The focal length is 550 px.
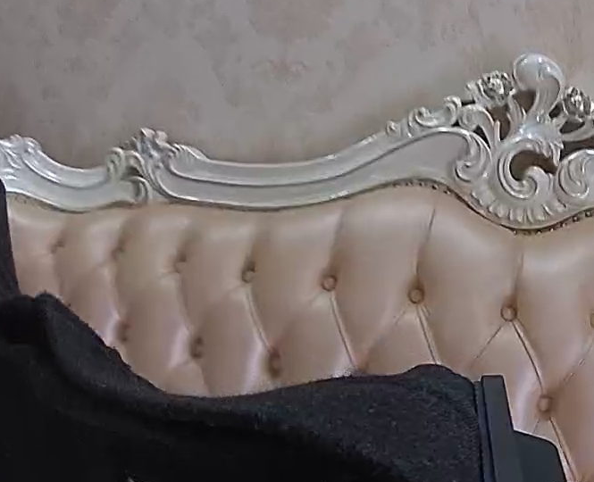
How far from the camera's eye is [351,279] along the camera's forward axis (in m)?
0.803

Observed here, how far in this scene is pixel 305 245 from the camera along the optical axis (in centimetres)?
84.7

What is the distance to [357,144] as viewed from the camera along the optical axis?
3.103 feet

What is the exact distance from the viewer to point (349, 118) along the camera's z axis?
98.5 centimetres

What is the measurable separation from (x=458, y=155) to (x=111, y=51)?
31.00 inches

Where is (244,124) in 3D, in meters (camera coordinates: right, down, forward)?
(-0.108, -0.221, 1.047)

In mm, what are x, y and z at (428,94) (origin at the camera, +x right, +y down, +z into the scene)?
(227, -264, 939)

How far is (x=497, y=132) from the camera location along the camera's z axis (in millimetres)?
851

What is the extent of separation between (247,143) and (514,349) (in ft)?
2.035

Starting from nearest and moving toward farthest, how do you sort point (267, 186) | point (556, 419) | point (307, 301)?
point (556, 419), point (307, 301), point (267, 186)

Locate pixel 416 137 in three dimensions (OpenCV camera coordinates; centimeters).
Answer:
(19.7, -17.4, 89.6)

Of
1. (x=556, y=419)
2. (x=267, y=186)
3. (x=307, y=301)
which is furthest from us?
(x=267, y=186)

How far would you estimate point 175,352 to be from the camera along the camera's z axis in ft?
2.823

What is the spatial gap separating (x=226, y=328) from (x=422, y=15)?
63.7cm

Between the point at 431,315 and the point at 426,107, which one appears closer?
the point at 431,315

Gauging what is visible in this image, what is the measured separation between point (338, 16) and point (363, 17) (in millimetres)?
50

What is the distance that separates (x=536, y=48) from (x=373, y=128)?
1.079ft

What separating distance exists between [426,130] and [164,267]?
49.2cm

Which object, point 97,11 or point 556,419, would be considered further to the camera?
point 97,11

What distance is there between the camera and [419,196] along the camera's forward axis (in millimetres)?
851

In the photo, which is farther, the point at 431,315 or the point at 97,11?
the point at 97,11

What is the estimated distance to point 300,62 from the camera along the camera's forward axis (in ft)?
3.284

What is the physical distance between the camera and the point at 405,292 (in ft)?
2.548
